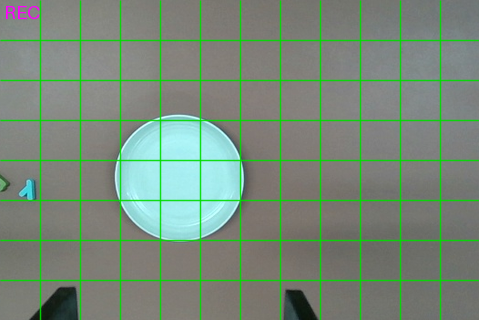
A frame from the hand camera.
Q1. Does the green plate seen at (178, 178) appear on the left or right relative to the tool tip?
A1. Easy: left.

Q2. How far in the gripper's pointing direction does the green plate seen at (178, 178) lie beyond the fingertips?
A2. It's 40.0 centimeters.

